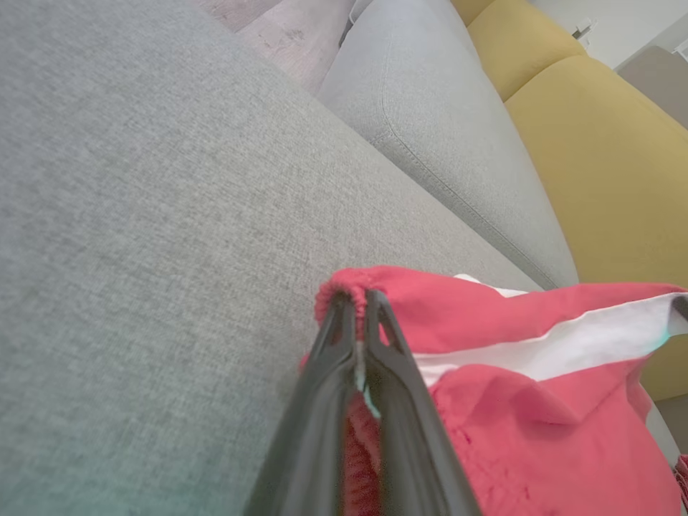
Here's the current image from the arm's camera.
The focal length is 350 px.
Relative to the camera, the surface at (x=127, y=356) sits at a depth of 9 centimetres.
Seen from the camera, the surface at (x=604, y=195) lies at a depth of 79 centimetres.
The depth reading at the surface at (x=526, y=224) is 56 centimetres.
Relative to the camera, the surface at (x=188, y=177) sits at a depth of 13 centimetres.
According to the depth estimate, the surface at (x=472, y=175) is 51 centimetres from the camera.
